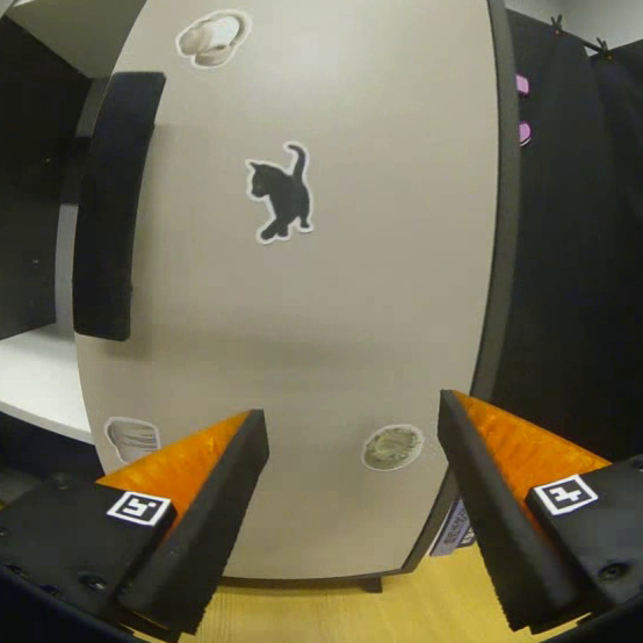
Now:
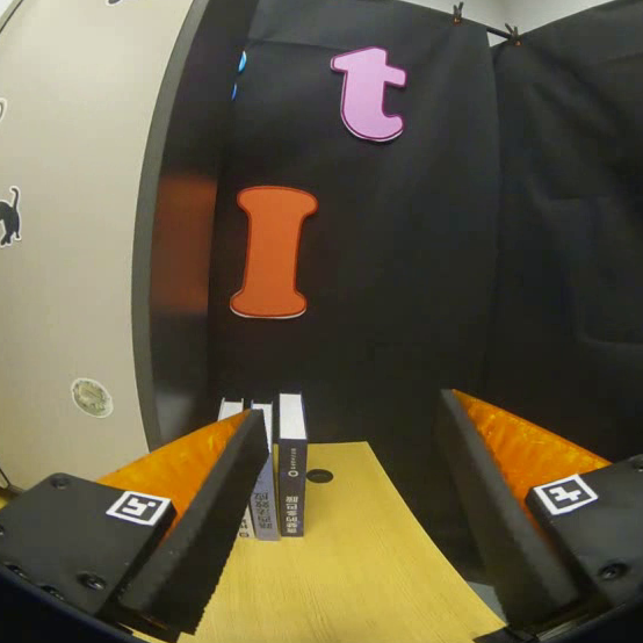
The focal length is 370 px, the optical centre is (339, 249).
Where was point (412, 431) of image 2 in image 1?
hidden
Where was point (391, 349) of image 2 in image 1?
[519, 353]
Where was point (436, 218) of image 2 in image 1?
[560, 223]
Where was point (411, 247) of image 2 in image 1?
[541, 251]
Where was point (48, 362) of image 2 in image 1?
[334, 417]
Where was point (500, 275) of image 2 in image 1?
[609, 278]
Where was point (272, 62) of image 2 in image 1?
hidden
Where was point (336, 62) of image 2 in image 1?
hidden
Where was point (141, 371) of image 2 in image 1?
hidden
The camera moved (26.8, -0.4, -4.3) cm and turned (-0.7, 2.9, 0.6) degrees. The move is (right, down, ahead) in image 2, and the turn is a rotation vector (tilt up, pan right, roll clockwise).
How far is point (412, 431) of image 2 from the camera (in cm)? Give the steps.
In image 1: hidden, so can't triangulate
Estimated depth ≈ 86.7 cm
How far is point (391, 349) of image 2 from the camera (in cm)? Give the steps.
In image 1: (519, 353)
Lens distortion: too large to triangulate
Estimated depth ≈ 84.9 cm
